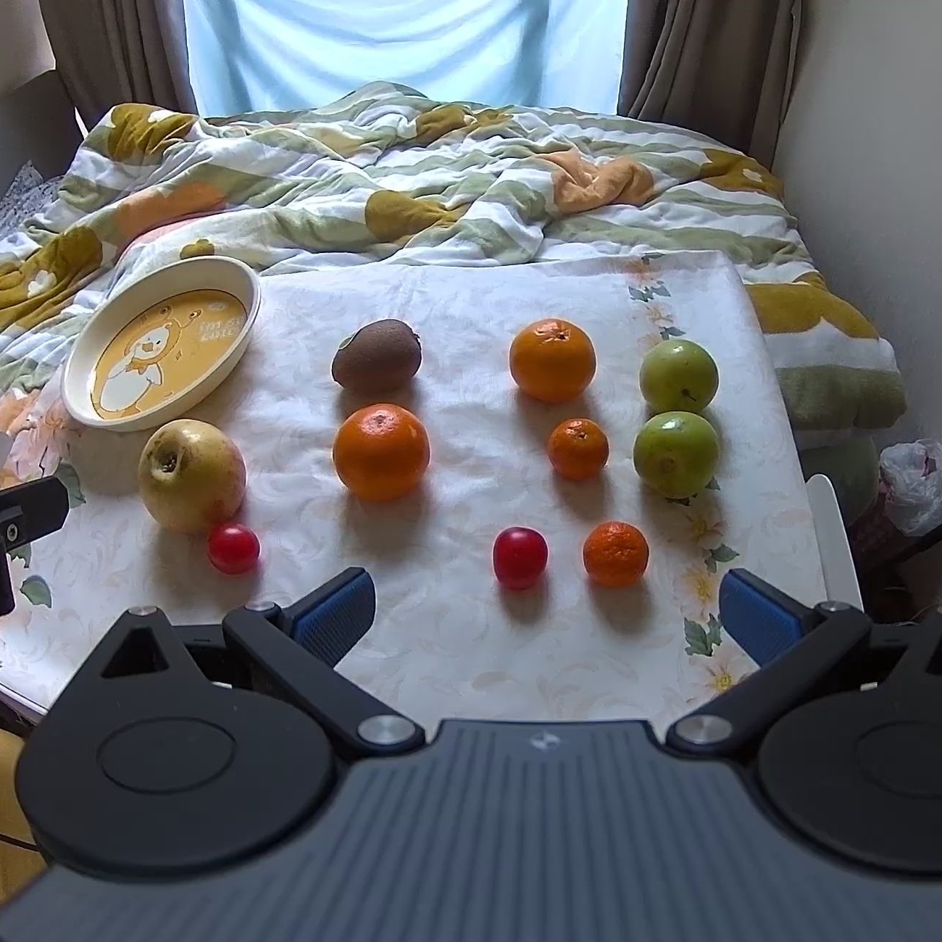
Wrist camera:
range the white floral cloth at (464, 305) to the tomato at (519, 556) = 22.6 centimeters.
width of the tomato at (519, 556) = 2.9 centimeters.
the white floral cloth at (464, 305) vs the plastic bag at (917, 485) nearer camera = The white floral cloth.
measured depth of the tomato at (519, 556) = 27.8 centimeters.
